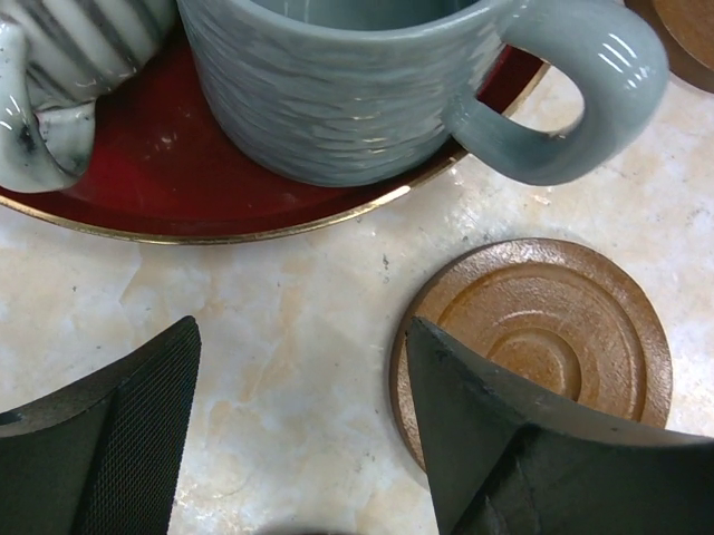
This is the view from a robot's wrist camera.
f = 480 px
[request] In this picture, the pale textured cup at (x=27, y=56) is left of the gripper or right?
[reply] left
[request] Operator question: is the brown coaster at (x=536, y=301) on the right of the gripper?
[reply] yes
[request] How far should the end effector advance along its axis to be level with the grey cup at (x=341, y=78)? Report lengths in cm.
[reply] about 1.6 cm
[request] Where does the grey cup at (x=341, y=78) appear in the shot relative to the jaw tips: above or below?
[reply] above
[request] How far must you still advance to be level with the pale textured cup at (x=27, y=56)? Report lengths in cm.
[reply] about 3.4 cm
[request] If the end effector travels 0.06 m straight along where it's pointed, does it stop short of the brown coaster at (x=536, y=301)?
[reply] no
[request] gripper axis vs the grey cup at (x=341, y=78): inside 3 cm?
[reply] no
